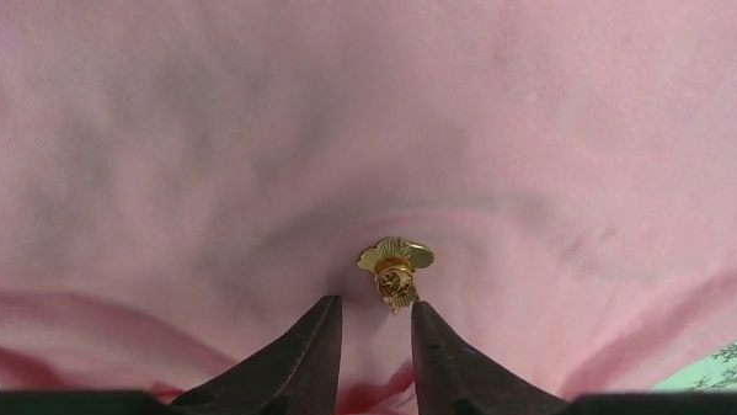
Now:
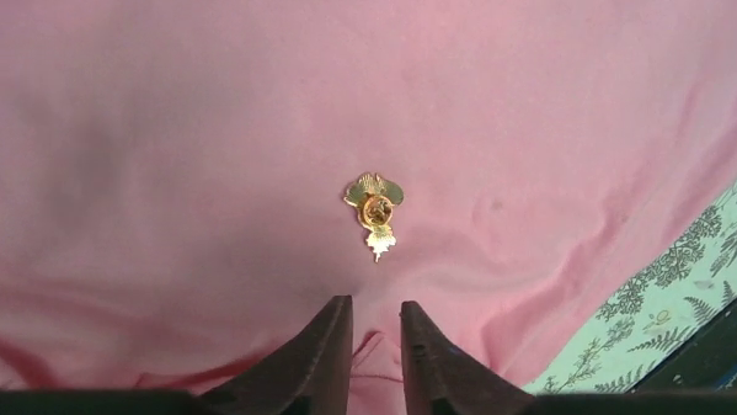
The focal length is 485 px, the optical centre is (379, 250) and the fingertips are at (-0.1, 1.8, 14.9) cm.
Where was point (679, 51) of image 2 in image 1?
out of view
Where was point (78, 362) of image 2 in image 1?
[83, 368]
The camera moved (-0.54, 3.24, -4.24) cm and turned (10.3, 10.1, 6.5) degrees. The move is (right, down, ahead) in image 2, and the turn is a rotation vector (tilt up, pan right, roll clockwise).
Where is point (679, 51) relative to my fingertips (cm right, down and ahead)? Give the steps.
Match in image 1: out of view, so can't triangulate
Depth by eye ≈ 18.9 cm
Right of the camera ≈ 11.9 cm
Down from the camera ≈ -7.9 cm
Offset = (right, down, depth) − fingertips = (11.9, -7.9, 18.9) − (-0.1, 1.8, 14.9) = (12.0, -9.7, 4.0) cm
Between the fingers? no
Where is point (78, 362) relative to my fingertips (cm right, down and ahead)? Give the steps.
Match in image 1: (83, 368)
Lens distortion: small
With the camera's turn undone = (83, 368) rotated by (-10.3, -10.1, -6.5) degrees = (-55, 538)
Shift in y = 538 − 362 = 176 px
Pixels from centre = 538 − 250 = 288 px
Depth = (focal length × move down − pixels from centre × move ahead) / shift = (485 × 3.24 − 288 × (-4.24)) / 176 = (1571.4 − (-1221.12)) / 176 = 2792.52 / 176 = 15.9 cm
Right of the camera = (x − centre x) × depth / focal length = (78 − 379) × 15.9 / 485 = -9.9 cm
Down from the camera = (y − centre y) × depth / focal length = (362 − 250) × 15.9 / 485 = 3.7 cm
Offset = (right, down, depth) − fingertips = (-9.9, 3.7, 15.9) − (-0.1, 1.8, 14.9) = (-9.8, 1.9, 1.0) cm
Between the fingers? no
